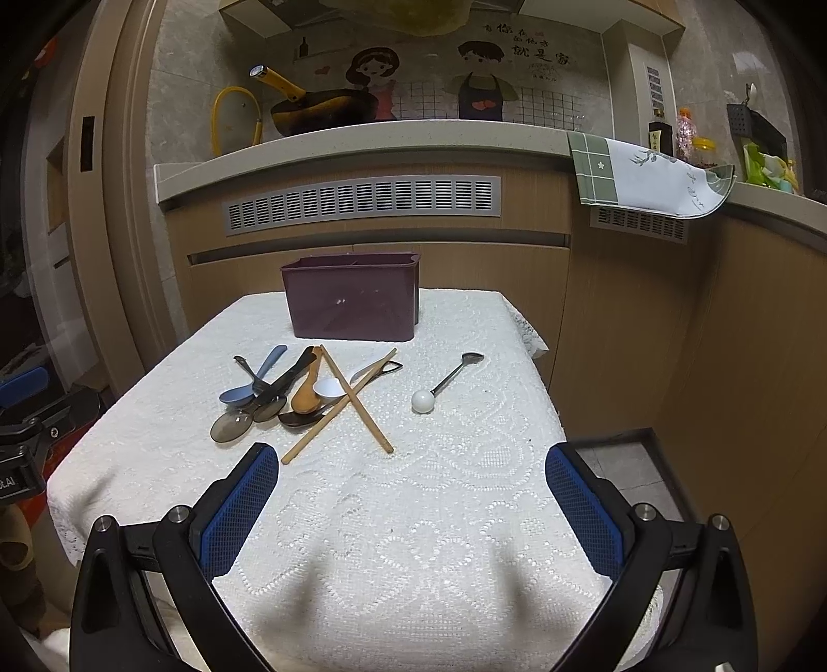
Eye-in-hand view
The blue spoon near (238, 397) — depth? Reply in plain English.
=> The distance from the camera to the blue spoon near (238, 397) is 11.7 inches.
